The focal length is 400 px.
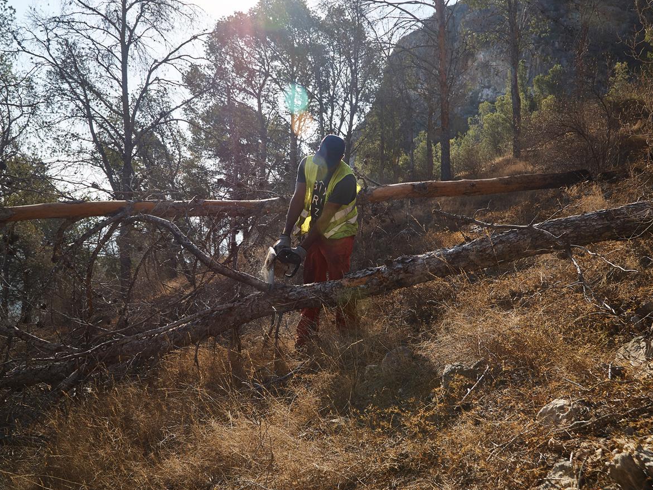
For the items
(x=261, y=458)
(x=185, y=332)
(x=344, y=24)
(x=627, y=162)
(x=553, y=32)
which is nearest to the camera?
(x=261, y=458)

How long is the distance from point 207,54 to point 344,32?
508 centimetres

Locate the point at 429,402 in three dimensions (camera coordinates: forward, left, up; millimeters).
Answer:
(2614, -674, -1028)

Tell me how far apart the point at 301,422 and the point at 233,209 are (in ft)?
11.6

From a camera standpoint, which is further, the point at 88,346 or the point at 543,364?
the point at 88,346

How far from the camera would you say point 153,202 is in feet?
18.0

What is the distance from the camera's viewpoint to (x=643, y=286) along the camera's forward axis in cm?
304

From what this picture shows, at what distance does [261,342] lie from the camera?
4.28m

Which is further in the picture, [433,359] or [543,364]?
[433,359]

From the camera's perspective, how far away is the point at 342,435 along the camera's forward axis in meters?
2.49

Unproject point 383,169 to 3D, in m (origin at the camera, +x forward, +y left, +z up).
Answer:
(16.62, -2.36, 3.09)

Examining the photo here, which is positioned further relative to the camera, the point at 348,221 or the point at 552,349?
the point at 348,221

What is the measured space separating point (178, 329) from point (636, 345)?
11.8 ft

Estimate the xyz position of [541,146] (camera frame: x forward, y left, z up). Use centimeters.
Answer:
(846, -457, 209)

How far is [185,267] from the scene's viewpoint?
4439 mm

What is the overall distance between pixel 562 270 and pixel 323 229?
95.0 inches

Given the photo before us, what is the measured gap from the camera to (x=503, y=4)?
46.2 ft

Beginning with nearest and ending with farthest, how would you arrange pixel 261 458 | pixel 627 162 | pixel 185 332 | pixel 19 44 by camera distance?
pixel 261 458
pixel 185 332
pixel 627 162
pixel 19 44

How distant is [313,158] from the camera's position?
4.27 m

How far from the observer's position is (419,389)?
2828 millimetres

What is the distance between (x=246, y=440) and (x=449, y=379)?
1.38 m

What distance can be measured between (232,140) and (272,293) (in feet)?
26.6

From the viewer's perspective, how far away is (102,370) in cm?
380
